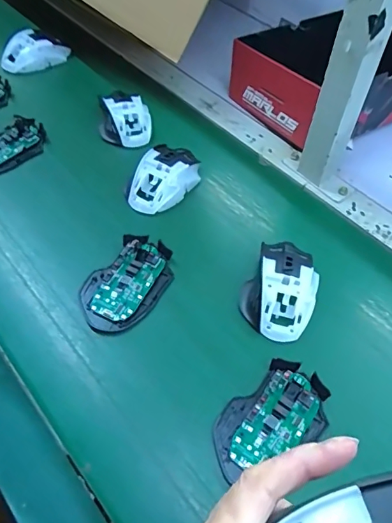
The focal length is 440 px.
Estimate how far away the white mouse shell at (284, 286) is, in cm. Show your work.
Opposite edges: (279, 242), (279, 342)
True size ≈ 10.3 cm
Size in the image = 342 - 242 = 100 px
Depth = focal length · true size / size in the image = 440 · 10.3 / 100 = 45.3 cm
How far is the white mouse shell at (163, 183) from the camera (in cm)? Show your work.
Opposite edges: (131, 179), (200, 179)
True size ≈ 8.5 cm
Size in the image = 200 - 131 = 69 px
Depth = focal length · true size / size in the image = 440 · 8.5 / 69 = 54.2 cm
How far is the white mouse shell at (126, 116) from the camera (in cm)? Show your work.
Opposite edges: (124, 92), (124, 147)
True size ≈ 7.5 cm
Size in the image = 147 - 92 = 55 px
Depth = focal length · true size / size in the image = 440 · 7.5 / 55 = 60.0 cm
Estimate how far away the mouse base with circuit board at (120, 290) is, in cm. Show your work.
Opposite edges: (163, 242), (89, 327)
True size ≈ 11.6 cm
Size in the image = √((163 - 89)² + (327 - 242)²) = 113 px
Depth = focal length · true size / size in the image = 440 · 11.6 / 113 = 45.2 cm
